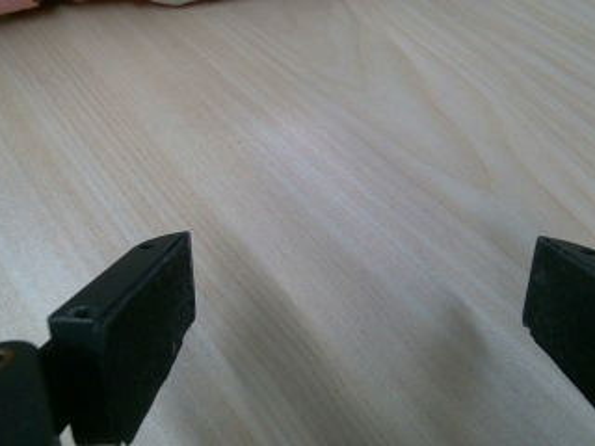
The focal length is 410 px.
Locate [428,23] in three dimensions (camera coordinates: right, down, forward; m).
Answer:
(0.053, -0.081, 0.160)

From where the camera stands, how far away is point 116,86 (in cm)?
15.1

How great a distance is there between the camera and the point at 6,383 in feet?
0.18

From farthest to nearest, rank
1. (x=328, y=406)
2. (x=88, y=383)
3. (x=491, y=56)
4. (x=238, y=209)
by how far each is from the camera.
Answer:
(x=491, y=56)
(x=238, y=209)
(x=328, y=406)
(x=88, y=383)

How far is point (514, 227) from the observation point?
0.13 metres

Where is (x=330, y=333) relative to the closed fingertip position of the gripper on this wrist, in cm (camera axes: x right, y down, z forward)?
(-0.5, 2.6, 0.5)

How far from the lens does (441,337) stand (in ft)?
0.38

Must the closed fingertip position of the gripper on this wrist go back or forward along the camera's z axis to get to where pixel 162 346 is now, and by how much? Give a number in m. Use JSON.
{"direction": "back", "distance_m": 0.033}

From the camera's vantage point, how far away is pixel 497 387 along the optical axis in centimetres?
11.0

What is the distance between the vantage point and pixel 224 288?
12.2cm

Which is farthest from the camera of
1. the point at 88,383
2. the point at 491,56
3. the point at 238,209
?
the point at 491,56

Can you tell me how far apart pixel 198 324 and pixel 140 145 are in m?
0.07

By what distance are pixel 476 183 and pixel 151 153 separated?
4.36 inches

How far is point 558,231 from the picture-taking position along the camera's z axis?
0.13 meters

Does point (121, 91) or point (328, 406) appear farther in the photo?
point (121, 91)

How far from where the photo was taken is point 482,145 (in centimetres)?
13.9

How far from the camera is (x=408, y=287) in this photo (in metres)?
0.12

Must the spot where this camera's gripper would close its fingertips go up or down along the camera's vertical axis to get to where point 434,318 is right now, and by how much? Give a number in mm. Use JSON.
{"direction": "down", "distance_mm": 22}

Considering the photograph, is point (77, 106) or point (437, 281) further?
point (77, 106)

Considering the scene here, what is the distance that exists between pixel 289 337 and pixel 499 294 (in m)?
0.07

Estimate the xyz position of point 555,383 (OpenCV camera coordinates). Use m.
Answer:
(0.073, 0.045, 0.110)

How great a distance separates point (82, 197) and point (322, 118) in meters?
0.08

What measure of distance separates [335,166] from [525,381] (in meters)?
0.09

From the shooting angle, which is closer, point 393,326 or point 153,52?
point 393,326

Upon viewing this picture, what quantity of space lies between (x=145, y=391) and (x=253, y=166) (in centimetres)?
8.2

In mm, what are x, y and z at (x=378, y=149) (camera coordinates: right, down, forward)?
(28, -25, 139)

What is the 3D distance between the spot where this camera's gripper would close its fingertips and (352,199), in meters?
0.03
